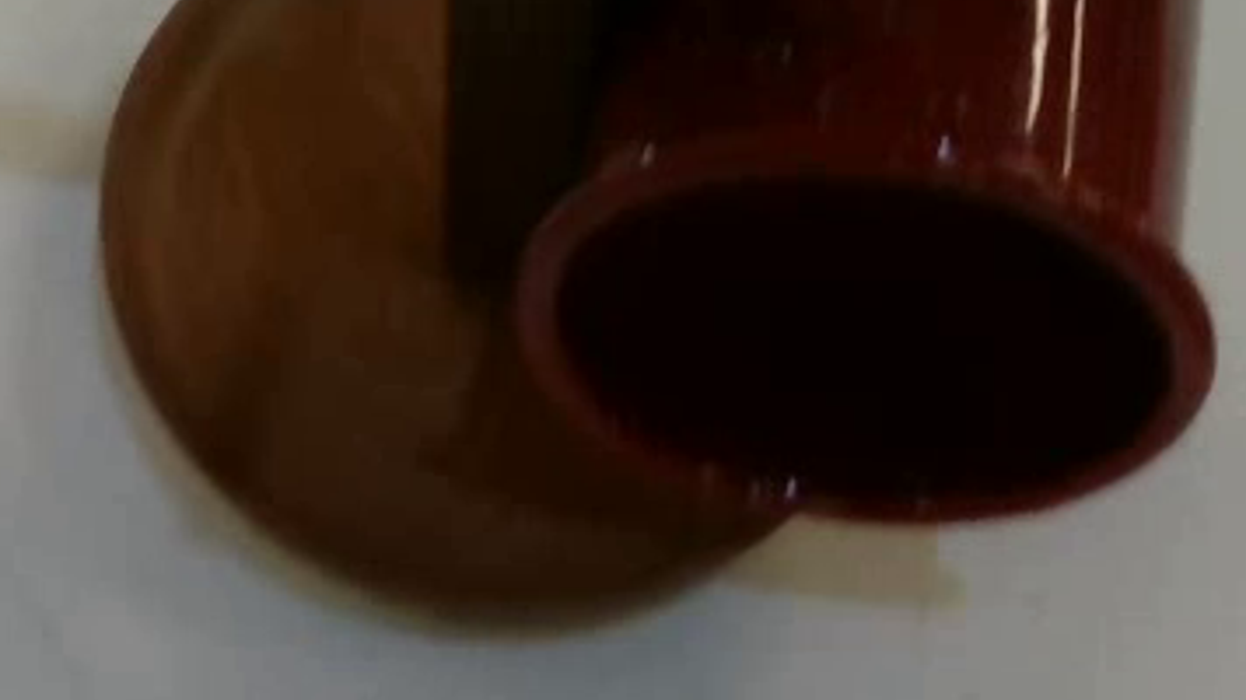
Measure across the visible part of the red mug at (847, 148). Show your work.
Real size ≈ 8.3 cm
Edges: (589, 148), (1184, 148)
Size in the image = 1184 - 589 = 595 px
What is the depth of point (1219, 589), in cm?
39.4
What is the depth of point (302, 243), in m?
0.402
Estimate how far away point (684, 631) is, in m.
0.386
